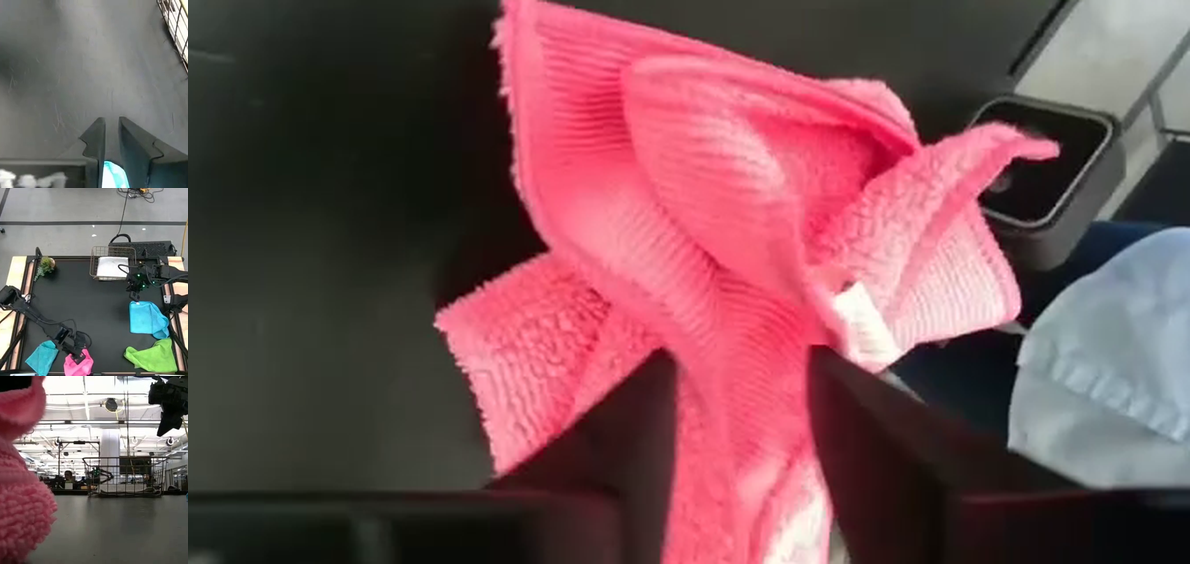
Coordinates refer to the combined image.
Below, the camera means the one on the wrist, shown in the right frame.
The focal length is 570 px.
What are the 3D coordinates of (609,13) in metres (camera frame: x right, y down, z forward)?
(-0.018, -0.060, 0.127)

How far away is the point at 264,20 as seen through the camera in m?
0.100

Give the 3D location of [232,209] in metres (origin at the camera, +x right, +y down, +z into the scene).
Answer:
(-0.087, -0.014, 0.108)

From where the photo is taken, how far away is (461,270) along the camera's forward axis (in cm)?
13.4

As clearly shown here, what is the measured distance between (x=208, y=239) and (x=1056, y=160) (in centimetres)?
22.2

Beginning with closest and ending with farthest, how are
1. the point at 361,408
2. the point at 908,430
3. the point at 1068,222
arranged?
the point at 908,430, the point at 361,408, the point at 1068,222

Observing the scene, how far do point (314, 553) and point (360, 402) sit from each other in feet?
0.367

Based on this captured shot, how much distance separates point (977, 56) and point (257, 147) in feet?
0.669

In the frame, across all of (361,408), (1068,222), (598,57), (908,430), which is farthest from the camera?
(1068,222)

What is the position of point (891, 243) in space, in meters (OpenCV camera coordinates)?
(0.042, -0.008, 0.119)

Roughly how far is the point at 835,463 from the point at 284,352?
115mm

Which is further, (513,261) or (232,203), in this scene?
(513,261)

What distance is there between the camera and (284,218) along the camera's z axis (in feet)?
0.369

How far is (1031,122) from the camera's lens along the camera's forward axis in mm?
188

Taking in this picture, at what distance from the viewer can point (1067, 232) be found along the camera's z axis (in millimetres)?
176

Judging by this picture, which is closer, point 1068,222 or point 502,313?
point 502,313

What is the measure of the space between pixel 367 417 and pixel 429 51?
8.5cm

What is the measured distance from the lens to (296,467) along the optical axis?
0.133 m

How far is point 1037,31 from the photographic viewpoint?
0.201 metres

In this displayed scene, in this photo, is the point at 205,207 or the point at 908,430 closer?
the point at 908,430

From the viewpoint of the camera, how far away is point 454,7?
0.113 m

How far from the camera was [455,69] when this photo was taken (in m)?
0.117

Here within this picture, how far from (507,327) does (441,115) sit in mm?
46
